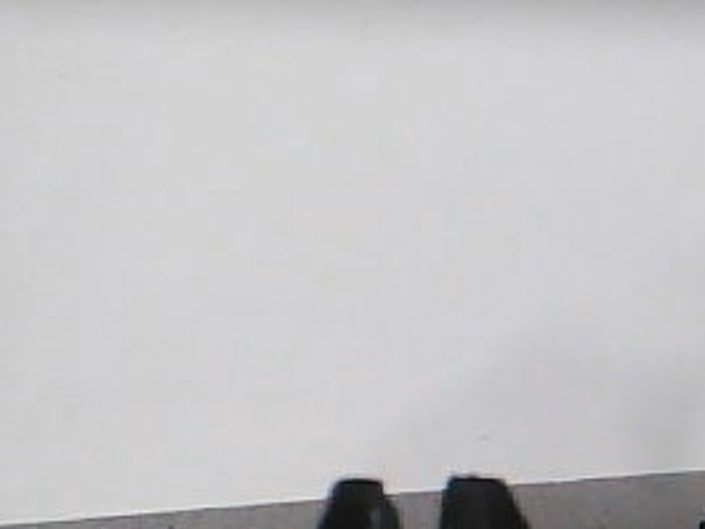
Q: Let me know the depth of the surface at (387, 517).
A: Approximately 101 mm.
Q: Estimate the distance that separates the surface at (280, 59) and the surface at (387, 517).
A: Approximately 495 mm.
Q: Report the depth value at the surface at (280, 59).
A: Approximately 582 mm.
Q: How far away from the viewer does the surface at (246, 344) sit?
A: Approximately 610 mm.
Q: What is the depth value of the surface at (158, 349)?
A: Approximately 600 mm.
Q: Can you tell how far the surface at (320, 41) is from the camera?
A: Approximately 585 mm.
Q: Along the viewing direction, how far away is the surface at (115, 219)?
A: Approximately 582 mm.
